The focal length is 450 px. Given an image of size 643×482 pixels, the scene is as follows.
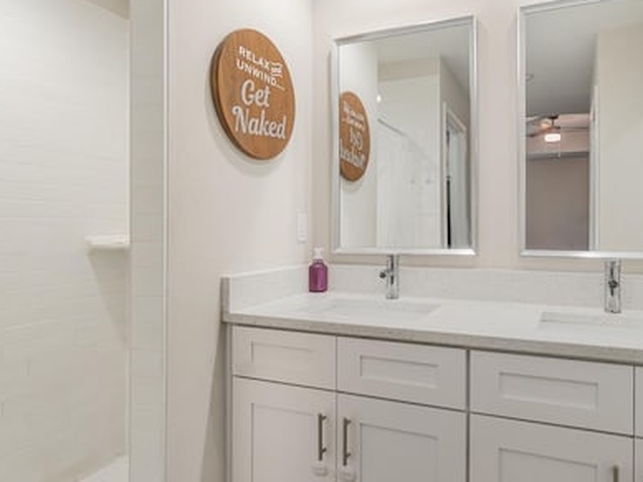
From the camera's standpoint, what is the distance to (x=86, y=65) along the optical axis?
2.33 metres

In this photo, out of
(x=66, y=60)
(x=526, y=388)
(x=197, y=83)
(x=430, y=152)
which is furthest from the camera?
(x=66, y=60)

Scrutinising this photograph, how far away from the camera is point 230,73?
5.11 ft

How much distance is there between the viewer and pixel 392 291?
1791 mm

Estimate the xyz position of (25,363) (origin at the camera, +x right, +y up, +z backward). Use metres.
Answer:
(-1.21, -0.51, -2.12)

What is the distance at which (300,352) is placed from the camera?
4.74 feet

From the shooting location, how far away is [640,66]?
141 cm

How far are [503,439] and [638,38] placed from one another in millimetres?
1413

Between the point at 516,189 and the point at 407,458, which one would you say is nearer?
the point at 407,458

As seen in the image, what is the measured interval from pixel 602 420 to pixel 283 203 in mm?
1322

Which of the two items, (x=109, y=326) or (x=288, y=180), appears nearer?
(x=288, y=180)

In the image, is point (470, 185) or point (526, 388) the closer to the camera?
point (526, 388)

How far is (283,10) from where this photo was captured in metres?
1.85

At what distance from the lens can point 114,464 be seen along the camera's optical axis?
8.13 feet

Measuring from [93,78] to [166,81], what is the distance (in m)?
1.23

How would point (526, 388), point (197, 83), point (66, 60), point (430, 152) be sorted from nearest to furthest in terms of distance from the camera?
point (526, 388) < point (197, 83) < point (430, 152) < point (66, 60)

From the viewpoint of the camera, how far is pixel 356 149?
1975 millimetres

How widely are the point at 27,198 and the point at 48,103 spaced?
44cm

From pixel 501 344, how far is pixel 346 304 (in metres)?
0.78

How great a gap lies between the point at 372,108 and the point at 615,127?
0.95 metres

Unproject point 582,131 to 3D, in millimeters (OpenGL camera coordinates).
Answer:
(954, 401, -1516)

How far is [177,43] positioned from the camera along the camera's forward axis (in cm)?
140

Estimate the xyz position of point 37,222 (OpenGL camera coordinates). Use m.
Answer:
(-1.19, 0.09, -2.15)
